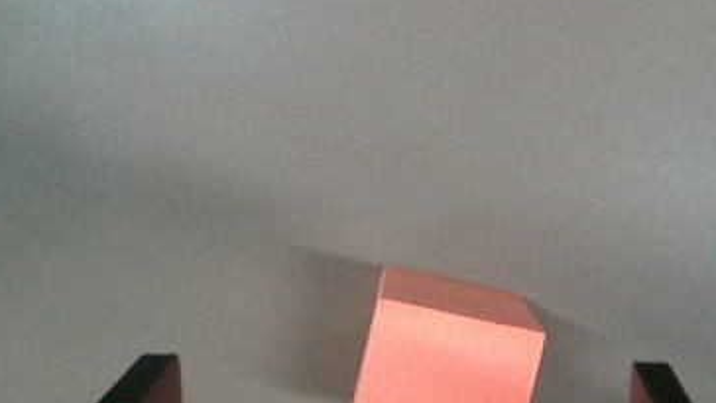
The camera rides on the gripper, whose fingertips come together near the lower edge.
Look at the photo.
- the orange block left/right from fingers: 1.0 cm right
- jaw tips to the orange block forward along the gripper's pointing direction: 9.9 cm
